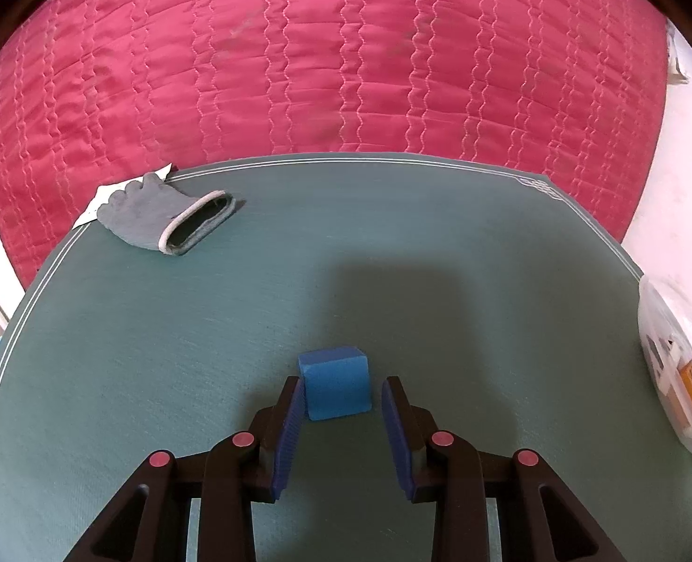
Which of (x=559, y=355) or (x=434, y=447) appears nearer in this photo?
(x=434, y=447)

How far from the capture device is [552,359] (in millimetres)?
145

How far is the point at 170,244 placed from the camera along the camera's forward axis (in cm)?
19.6

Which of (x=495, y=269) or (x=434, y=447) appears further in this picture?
(x=495, y=269)

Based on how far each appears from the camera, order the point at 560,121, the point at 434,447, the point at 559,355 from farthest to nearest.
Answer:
1. the point at 560,121
2. the point at 559,355
3. the point at 434,447

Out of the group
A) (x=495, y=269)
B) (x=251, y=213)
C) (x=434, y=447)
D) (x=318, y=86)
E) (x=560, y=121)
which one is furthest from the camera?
(x=560, y=121)

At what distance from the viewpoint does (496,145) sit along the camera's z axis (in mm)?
414

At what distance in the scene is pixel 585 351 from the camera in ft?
0.49

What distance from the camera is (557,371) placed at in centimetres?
13.8

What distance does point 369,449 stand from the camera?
11.0 centimetres

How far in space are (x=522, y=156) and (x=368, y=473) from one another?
21.83 inches

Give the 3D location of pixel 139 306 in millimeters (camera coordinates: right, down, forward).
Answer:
(-146, 14, 165)

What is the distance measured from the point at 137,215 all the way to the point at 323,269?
0.20 m

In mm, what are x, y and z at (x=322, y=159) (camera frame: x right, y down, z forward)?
(-31, -166, 367)

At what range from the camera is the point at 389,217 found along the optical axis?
254 mm

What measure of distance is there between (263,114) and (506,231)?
0.34 m

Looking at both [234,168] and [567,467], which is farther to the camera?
[234,168]

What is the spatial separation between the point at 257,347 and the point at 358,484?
0.09 metres

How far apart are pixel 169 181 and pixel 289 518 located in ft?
1.33

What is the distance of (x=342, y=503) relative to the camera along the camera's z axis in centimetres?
9.1

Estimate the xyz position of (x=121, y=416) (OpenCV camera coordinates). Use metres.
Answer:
(-0.121, 0.069, 0.106)

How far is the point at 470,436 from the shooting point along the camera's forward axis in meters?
0.11

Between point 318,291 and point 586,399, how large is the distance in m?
0.19
